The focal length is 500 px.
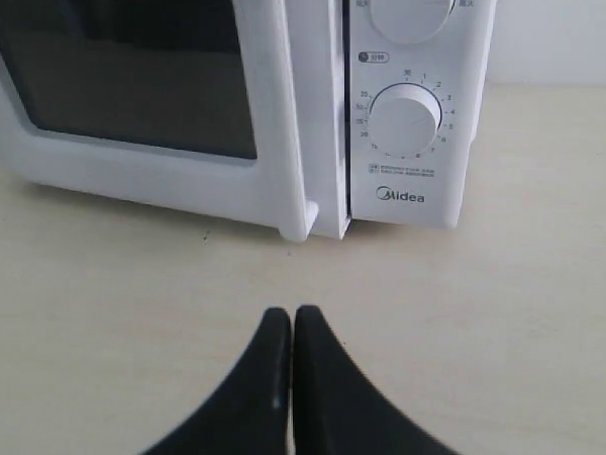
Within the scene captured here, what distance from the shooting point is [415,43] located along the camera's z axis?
29.2cm

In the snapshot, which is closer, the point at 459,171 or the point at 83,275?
the point at 459,171

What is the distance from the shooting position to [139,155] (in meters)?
0.388

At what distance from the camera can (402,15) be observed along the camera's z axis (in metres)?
0.273

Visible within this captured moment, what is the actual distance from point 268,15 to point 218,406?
0.238 meters

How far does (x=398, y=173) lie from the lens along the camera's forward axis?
35.2 cm

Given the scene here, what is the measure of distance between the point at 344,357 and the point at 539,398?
23.8cm

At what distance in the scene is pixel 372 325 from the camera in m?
0.332

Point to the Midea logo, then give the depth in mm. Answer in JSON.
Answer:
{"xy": [401, 196], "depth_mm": 364}

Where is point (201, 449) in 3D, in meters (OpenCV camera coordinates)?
(-0.013, 0.028, 0.064)

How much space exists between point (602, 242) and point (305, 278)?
0.725ft

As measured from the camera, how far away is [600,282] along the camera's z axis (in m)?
0.345

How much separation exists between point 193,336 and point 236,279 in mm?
57

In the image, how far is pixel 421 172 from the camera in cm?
34.6

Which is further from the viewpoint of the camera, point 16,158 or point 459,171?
point 16,158

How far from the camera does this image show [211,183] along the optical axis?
1.228ft

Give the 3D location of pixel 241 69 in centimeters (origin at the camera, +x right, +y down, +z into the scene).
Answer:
(-3.8, -9.8, 30.6)

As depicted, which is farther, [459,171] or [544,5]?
[544,5]
